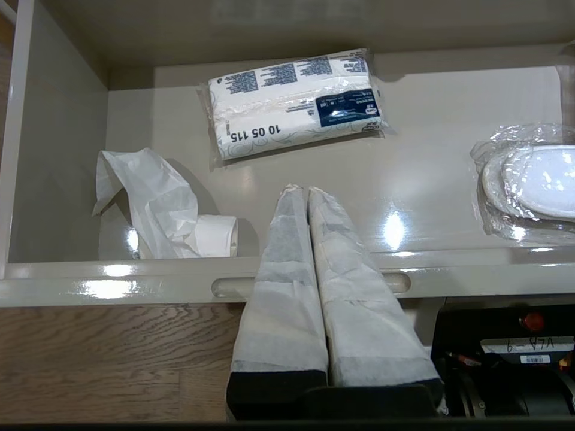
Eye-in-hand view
the spot at (144, 67) camera range:
19.8 in.
the spot at (539, 93) camera range:
19.3 in.
the spot at (516, 352) camera range:
22.4 in.
the spot at (446, 163) camera range:
18.7 in.
the spot at (395, 211) camera range:
18.2 in.
the spot at (0, 95) camera range:
36.7 in.
dist the spot at (539, 93) to the spot at (395, 211):
9.3 in.
